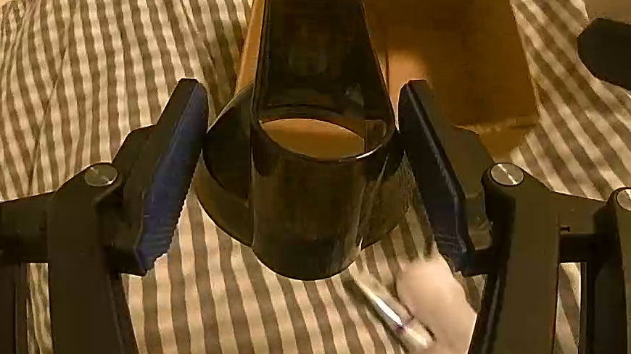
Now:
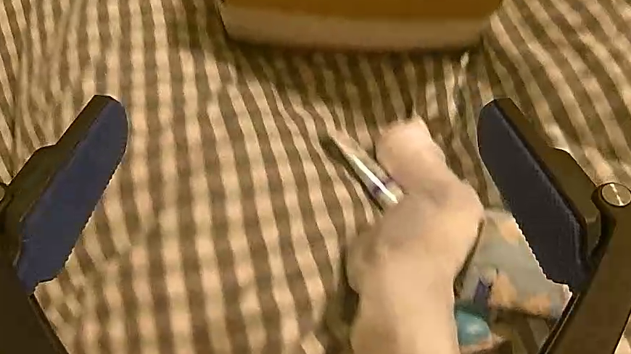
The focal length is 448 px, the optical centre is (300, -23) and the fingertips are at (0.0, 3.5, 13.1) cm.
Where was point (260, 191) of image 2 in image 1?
[287, 343]
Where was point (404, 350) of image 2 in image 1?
out of view
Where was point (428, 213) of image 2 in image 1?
out of view
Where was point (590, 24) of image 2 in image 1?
[610, 159]
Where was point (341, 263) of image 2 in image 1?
out of view
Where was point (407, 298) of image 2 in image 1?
out of view
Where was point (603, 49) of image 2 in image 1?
[623, 184]
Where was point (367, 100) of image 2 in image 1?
[386, 234]
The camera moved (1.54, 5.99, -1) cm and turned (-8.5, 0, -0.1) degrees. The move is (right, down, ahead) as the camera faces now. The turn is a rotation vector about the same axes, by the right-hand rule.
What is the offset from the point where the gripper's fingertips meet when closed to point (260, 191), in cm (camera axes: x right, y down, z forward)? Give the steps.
Same point in image 1: (287, 343)
Lens distortion: too large to triangulate
Depth: about 23.9 cm
Right of the camera: about -2.4 cm
Down from the camera: about 12.5 cm
Offset = (right, down, depth) - fingertips = (-2.4, 12.5, 23.9) - (0.0, 3.5, 13.1) = (-2.4, 9.0, 10.8) cm
Between the fingers? no
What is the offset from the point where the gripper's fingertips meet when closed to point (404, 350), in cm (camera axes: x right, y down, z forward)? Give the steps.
Same point in image 1: out of view, so can't triangulate
Depth: about 13.7 cm
Right of the camera: about 4.4 cm
Down from the camera: about 16.0 cm
Offset = (right, down, depth) - fingertips = (4.4, 16.0, 13.7) - (0.0, 3.5, 13.1) = (4.4, 12.5, 0.6) cm
Between the fingers? no
